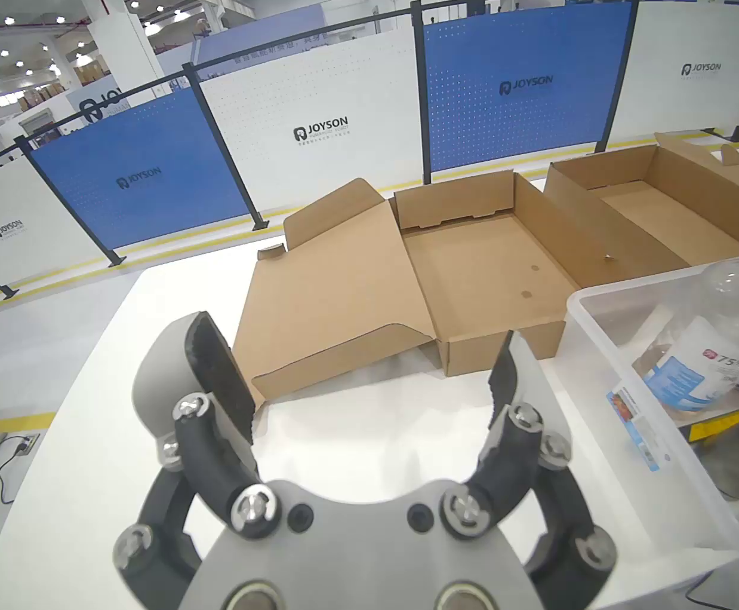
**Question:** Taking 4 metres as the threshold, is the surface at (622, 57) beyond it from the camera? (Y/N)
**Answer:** N

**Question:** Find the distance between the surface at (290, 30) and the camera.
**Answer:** 2.00 metres

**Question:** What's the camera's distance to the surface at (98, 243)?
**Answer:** 2.48 metres

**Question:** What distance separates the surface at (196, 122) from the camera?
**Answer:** 1.95 metres

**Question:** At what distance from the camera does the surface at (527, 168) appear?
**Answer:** 2.29 metres

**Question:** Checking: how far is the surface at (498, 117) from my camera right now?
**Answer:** 2.14 metres

